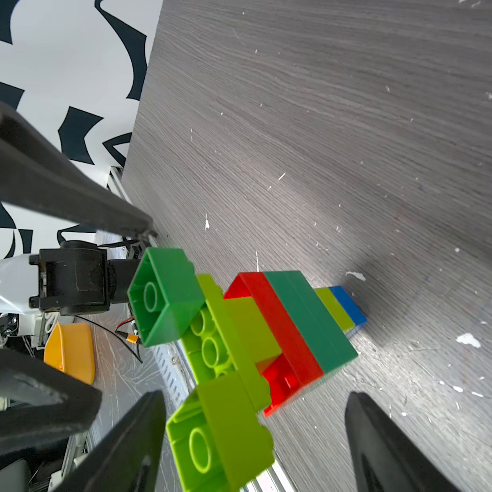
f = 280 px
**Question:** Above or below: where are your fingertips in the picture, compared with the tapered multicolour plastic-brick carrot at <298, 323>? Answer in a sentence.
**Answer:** The fingertips appear below the tapered multicolour plastic-brick carrot at <298, 323> in the picture.

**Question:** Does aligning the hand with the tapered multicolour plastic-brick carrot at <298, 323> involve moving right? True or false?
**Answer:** true

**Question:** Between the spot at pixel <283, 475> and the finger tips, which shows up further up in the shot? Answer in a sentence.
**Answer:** In the shot, the finger tips appear further up.

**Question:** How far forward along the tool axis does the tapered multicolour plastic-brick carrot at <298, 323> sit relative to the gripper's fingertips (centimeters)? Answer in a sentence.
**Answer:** Looking down the gripper's axis, the fingertips are behind the tapered multicolour plastic-brick carrot at <298, 323> by 5.5 cm.

